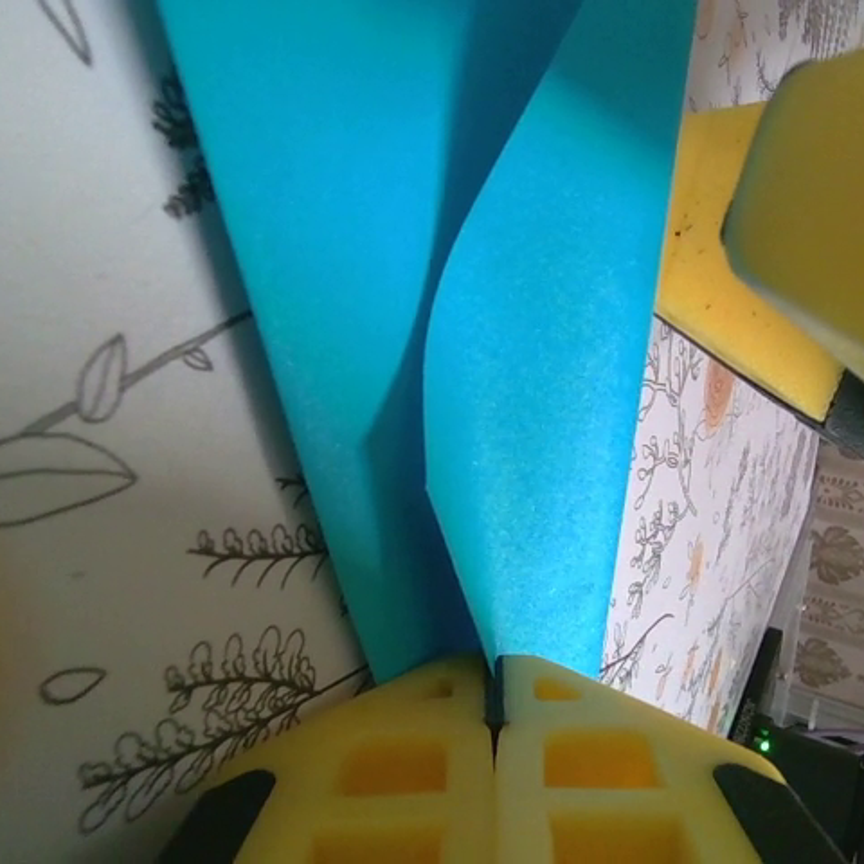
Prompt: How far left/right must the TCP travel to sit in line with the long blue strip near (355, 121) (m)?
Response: Close to 0.012 m left.

